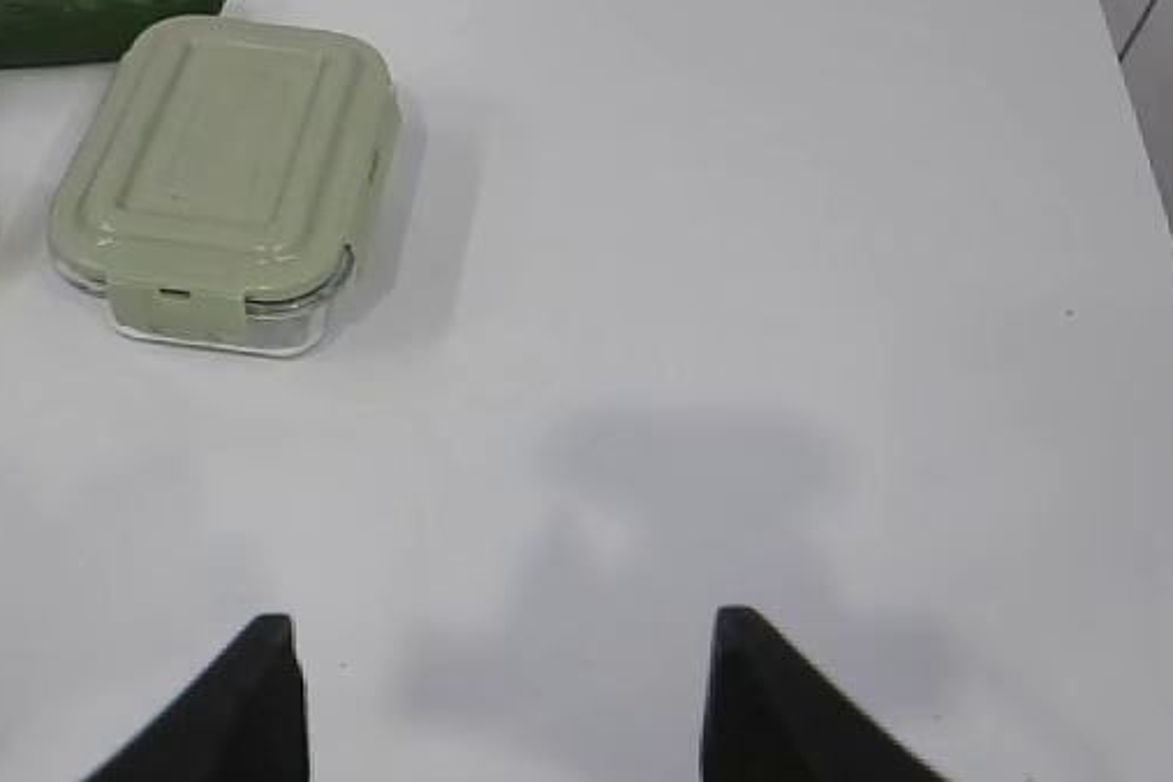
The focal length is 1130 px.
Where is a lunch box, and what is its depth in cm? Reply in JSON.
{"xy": [230, 179], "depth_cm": 39.9}
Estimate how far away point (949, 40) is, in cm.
56.6
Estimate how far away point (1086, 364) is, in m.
0.45
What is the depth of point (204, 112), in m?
0.42
